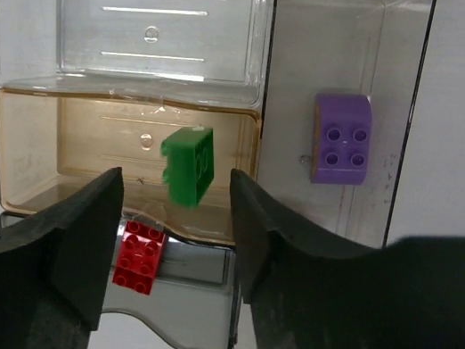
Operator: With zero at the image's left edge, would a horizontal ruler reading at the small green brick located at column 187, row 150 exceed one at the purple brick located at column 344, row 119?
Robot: no
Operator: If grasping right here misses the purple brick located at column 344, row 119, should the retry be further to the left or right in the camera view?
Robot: right
